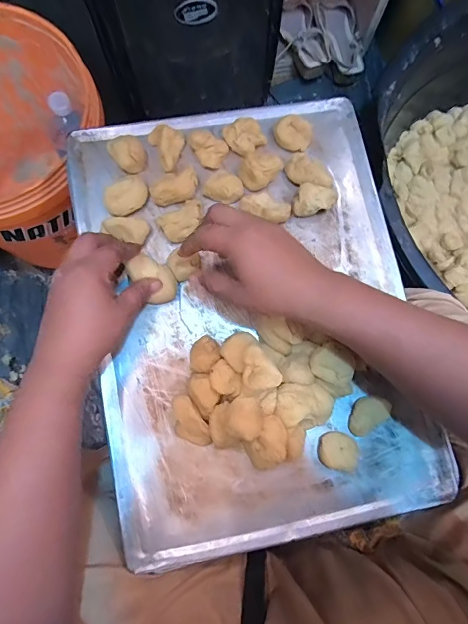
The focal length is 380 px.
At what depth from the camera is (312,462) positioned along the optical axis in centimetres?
38.2

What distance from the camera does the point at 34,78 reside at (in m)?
0.63

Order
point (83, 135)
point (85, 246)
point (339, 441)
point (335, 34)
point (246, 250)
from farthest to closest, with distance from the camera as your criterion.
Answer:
point (335, 34) → point (83, 135) → point (339, 441) → point (85, 246) → point (246, 250)

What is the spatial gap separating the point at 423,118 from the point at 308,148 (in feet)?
1.77

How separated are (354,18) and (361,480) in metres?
0.97

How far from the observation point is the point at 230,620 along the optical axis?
0.37 meters

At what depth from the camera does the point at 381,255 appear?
426 mm

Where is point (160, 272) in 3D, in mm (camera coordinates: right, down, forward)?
(-74, -40, 384)

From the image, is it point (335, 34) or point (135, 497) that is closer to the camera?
point (135, 497)

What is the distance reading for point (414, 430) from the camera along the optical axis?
1.305 ft

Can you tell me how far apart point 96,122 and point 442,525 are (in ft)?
2.05

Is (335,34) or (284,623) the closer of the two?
(284,623)

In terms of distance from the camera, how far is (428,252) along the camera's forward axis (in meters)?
0.79

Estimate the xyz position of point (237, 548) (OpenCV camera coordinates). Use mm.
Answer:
(3, 224, 365)

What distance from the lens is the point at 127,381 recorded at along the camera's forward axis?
38.7cm

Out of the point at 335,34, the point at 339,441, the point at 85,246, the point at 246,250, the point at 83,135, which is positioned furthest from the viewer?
the point at 335,34

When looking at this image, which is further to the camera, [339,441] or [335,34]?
[335,34]

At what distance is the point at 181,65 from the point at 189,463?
71.3 cm

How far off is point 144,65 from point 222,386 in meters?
0.65

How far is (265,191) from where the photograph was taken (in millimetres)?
426

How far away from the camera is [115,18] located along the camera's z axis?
0.61 meters

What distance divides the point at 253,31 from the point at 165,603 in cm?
84.1

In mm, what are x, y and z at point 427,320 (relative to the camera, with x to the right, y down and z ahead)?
(154, 7, 307)
